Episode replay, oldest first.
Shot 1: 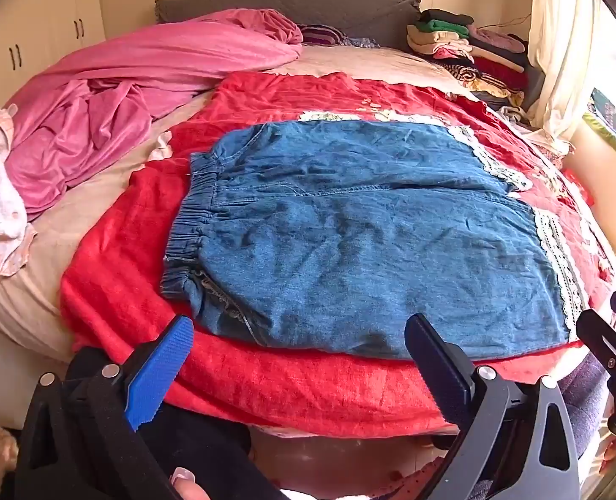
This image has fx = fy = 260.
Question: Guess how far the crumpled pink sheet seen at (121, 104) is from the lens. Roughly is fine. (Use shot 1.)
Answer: 394mm

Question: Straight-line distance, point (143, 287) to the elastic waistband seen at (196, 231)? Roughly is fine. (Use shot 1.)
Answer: 77mm

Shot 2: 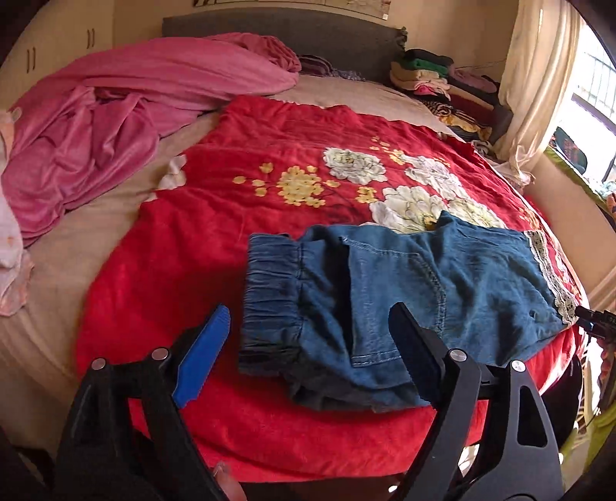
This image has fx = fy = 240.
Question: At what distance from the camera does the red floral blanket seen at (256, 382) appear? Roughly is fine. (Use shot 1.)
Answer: 174mm

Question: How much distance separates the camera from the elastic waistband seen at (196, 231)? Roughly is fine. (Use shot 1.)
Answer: 229mm

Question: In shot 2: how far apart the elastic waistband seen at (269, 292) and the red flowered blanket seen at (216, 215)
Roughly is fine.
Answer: 155mm

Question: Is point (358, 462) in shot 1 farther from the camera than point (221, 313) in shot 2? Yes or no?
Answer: yes

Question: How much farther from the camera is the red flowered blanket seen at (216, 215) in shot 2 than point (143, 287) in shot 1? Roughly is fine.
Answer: 55mm

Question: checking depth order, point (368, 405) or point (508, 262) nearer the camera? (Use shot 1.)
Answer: point (368, 405)

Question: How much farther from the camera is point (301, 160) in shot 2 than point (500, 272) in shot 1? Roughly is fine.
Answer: 129mm

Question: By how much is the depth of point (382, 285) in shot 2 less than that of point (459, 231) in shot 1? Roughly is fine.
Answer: 73mm

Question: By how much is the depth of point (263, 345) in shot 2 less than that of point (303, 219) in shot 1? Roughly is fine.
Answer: 114mm

